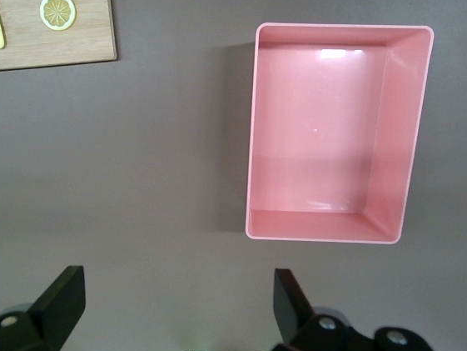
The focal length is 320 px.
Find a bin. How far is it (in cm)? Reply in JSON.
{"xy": [325, 131], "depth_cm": 55.7}
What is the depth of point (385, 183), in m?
0.529
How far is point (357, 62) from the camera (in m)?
0.531
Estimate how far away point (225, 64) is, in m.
0.544
